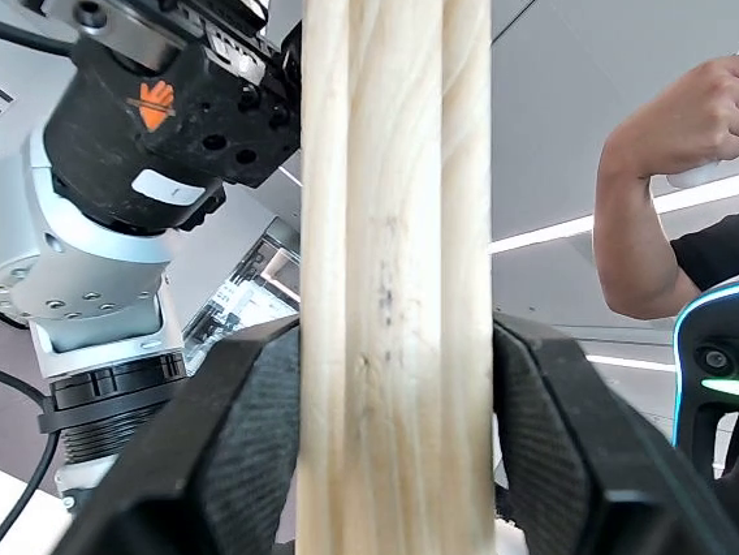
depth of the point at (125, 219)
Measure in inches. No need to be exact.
Approximately 5 inches.
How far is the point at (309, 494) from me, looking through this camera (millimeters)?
Approximately 81 millimeters.
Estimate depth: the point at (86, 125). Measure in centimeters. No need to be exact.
Approximately 12 centimeters.
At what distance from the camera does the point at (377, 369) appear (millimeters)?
Approximately 78 millimeters.
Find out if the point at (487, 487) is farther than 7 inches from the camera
Nope.
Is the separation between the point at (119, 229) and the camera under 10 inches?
Yep.
